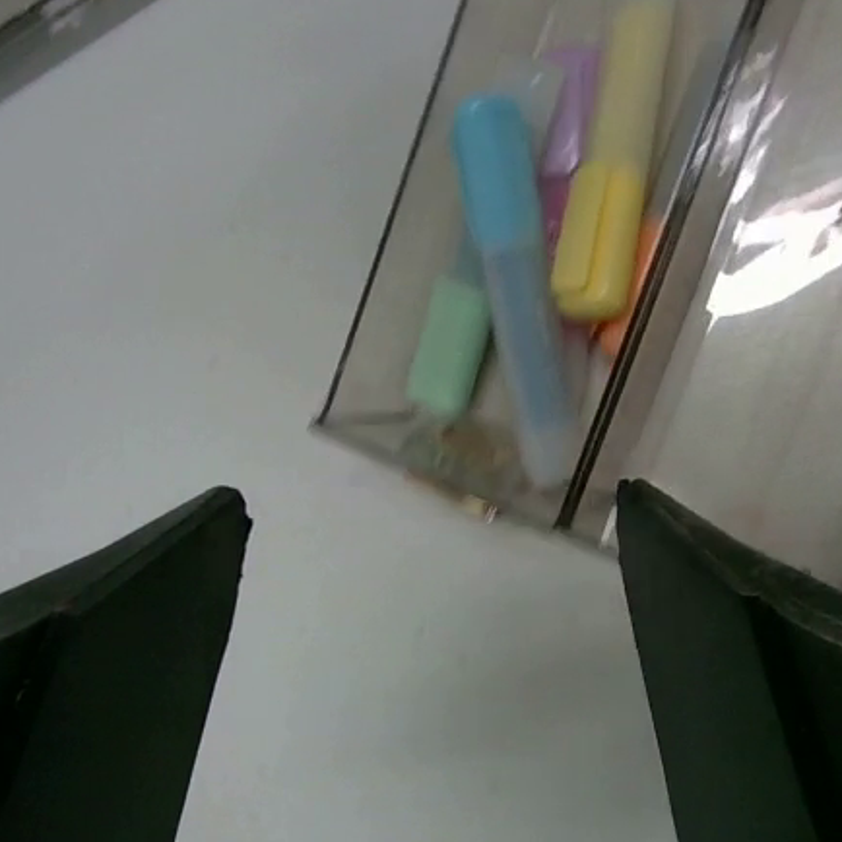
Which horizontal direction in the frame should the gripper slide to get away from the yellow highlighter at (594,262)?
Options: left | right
left
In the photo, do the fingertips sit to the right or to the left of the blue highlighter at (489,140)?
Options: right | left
left
